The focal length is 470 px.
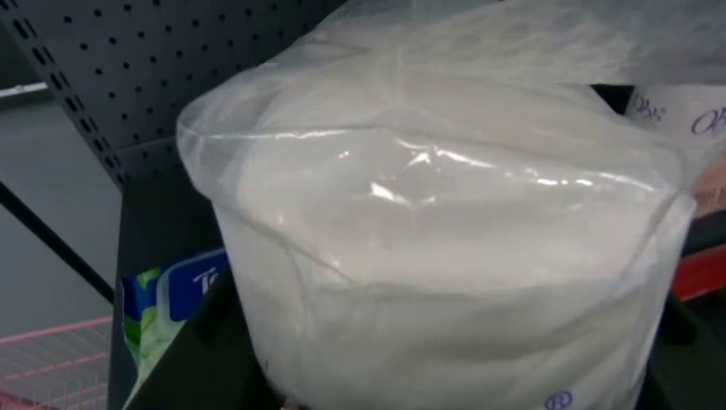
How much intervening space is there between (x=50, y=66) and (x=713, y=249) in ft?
2.06

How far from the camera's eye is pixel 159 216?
511mm

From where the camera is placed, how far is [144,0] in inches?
17.32

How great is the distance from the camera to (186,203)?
1.700 ft

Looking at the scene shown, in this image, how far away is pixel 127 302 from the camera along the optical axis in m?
0.40

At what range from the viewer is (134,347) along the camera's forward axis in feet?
1.17

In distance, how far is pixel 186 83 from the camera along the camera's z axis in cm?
49.9

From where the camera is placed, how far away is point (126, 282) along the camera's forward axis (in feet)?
1.35

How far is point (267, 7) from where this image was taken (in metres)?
0.47

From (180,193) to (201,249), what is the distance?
94 millimetres

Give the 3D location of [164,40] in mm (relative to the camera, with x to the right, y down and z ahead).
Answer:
(-191, -158, 467)

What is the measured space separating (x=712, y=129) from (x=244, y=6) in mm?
422

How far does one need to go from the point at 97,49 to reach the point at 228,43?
0.388ft

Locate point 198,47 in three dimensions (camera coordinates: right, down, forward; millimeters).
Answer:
(-162, -155, 478)

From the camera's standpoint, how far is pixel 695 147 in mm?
357

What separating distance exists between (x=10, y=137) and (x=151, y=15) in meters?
2.26

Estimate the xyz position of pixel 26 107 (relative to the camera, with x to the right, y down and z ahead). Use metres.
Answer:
(-1.599, -0.460, 2.333)

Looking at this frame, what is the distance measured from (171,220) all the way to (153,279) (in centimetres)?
13.0
